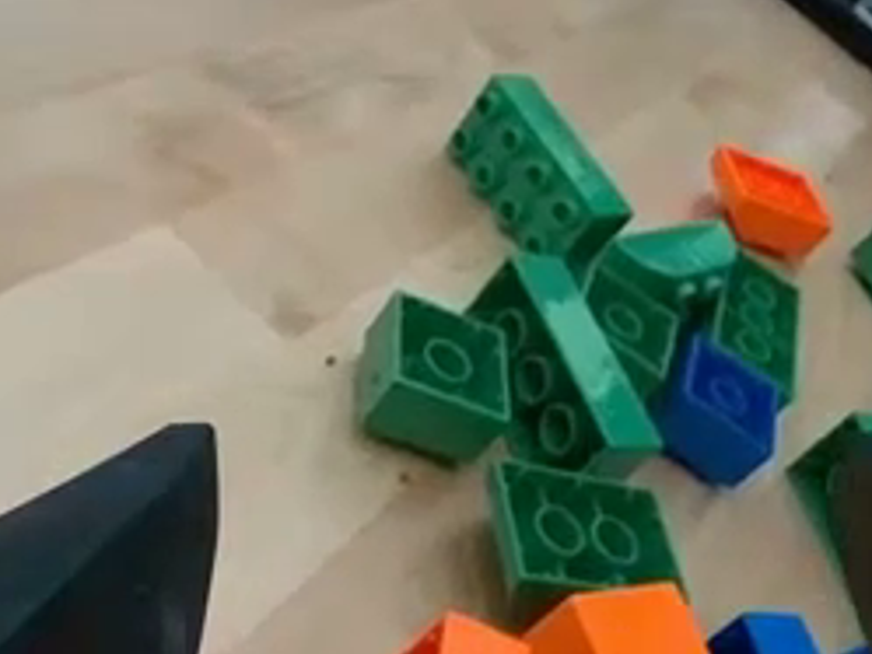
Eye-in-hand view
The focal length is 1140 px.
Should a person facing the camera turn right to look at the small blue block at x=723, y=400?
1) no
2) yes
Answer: 1) no
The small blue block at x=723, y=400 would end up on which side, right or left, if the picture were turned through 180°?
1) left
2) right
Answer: 1) left
